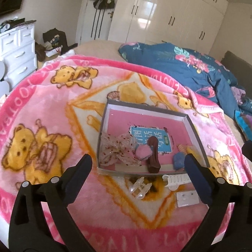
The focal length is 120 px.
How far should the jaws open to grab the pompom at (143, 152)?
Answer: Maybe 4.2 cm.
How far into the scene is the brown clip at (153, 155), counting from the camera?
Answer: About 30.5 cm.
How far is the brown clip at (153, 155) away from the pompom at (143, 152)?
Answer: ~4.3 cm
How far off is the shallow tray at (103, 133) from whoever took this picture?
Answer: The depth is 26.6 cm.
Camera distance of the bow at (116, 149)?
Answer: The camera is 26.3 cm from the bow at (116, 149).
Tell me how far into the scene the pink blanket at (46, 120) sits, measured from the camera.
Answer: Estimated at 27.8 cm.
